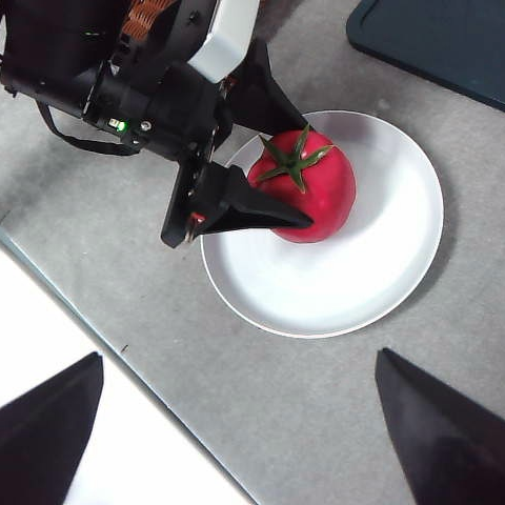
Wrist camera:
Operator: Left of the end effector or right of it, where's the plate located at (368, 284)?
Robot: From what I can see, right.
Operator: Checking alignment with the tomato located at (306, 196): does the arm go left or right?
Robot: Right!
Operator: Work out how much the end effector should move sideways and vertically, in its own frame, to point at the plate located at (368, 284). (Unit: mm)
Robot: Shift 93 millimetres right and 75 millimetres down.
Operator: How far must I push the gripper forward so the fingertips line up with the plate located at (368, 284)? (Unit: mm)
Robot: 208 millimetres or so.
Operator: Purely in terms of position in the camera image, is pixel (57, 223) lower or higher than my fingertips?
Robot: Pixel (57, 223) is higher in the camera image.
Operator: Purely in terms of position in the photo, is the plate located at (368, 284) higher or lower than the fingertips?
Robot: The plate located at (368, 284) is higher in the photo.
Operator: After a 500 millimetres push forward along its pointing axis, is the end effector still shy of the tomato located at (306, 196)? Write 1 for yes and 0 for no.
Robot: 0
